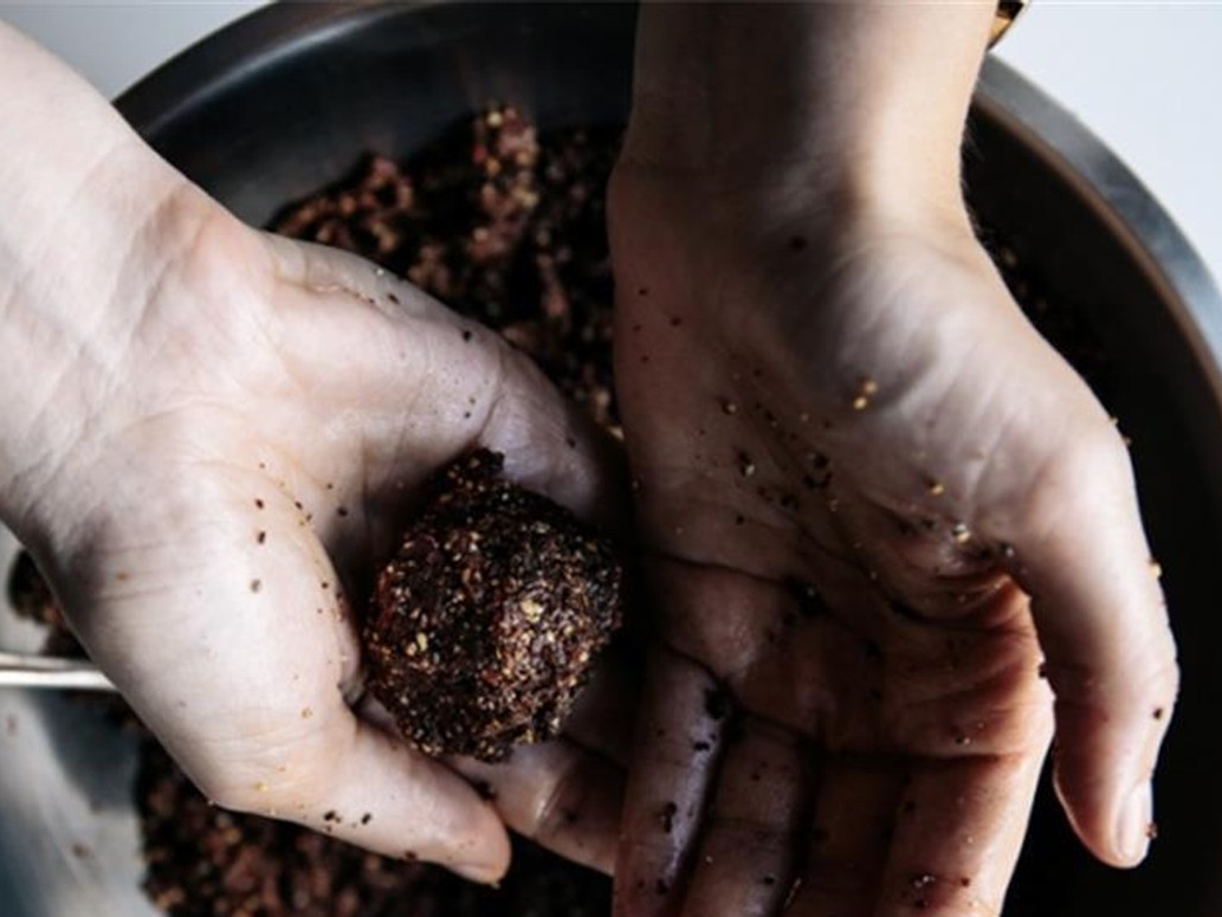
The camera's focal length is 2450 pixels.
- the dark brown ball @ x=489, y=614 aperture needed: 4.2 cm.
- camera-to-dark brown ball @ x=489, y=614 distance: 36.9 cm.
